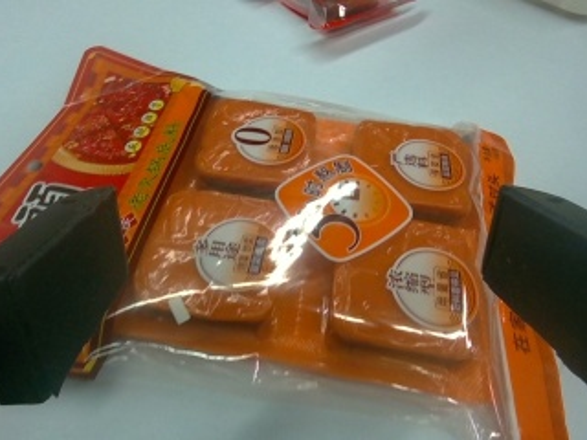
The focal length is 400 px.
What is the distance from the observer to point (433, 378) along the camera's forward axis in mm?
153

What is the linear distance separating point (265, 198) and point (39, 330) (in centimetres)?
12.4

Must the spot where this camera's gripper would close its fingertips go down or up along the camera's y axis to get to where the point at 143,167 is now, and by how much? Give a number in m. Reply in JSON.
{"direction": "up", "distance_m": 0.022}

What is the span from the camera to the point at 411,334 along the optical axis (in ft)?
0.488

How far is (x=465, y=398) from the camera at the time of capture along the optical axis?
0.495 feet

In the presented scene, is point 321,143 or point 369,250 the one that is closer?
point 369,250

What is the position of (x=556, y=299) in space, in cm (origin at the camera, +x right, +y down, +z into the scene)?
(4.8, 1.5, 7.5)

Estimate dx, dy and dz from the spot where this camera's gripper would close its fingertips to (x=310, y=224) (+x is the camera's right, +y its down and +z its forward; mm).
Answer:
(7, 6, 64)

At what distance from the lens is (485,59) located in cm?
29.9

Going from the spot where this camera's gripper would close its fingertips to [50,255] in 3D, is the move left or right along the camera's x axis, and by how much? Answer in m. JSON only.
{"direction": "left", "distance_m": 0.042}

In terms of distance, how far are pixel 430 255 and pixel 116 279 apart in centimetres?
12.5

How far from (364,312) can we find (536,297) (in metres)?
0.078

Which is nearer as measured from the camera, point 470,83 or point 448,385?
point 448,385

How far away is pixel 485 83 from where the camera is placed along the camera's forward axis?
28.1 cm

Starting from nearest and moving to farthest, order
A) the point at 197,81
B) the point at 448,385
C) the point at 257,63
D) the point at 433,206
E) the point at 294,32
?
the point at 448,385 < the point at 433,206 < the point at 197,81 < the point at 257,63 < the point at 294,32

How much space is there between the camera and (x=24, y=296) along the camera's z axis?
0.196 ft

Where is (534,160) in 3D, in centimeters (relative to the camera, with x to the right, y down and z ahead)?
(14.2, -3.5, 24.0)

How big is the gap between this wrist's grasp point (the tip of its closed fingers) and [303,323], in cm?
6.7

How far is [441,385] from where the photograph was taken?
0.499 feet

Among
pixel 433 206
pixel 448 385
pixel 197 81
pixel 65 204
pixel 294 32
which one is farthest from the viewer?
pixel 294 32

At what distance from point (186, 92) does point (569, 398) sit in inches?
9.31

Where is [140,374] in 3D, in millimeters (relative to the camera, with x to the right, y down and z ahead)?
(-60, 60, 152)

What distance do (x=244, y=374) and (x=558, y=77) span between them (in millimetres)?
299

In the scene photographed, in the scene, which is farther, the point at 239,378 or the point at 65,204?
the point at 239,378

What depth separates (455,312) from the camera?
0.153 meters

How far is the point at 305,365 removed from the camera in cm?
15.3
